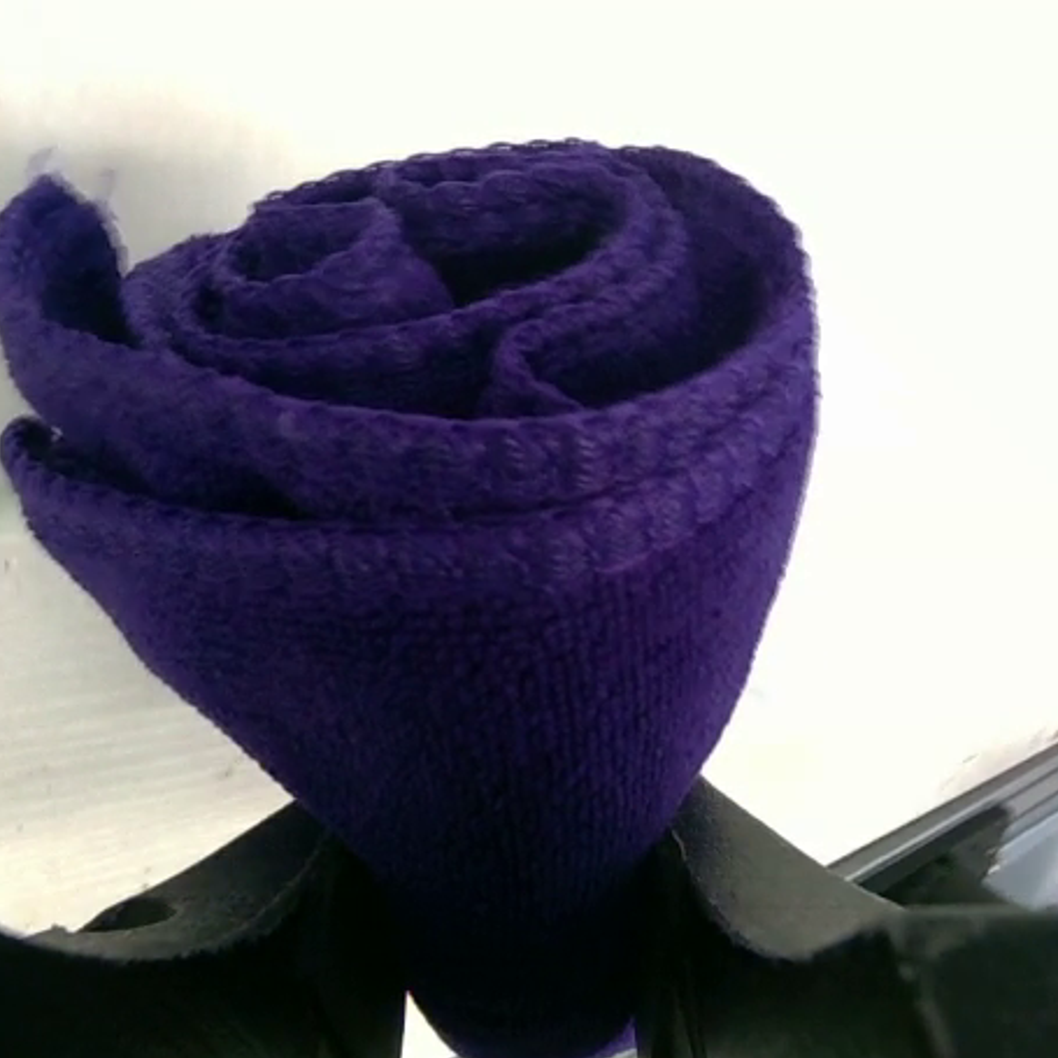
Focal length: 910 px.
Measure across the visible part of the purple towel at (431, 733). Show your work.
Actual span ≈ 10.0 cm
Edge pixels: (390, 163), (454, 1045)
Span in pixels = √((454 − 390)² + (1045 − 163)²) = 884 px
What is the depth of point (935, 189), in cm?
30.6
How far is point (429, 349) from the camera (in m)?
0.071
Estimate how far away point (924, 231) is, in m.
0.312
